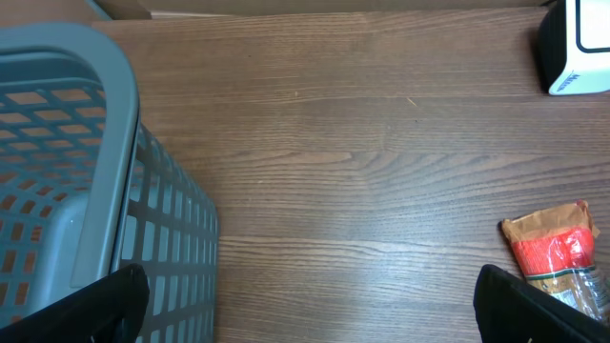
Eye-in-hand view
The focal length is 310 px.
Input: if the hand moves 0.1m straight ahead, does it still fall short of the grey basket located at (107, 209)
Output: no
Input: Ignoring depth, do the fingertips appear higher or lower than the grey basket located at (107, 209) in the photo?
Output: Lower.
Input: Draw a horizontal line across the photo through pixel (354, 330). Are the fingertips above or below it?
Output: Above.
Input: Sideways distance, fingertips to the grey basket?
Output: 0.10m to the left.
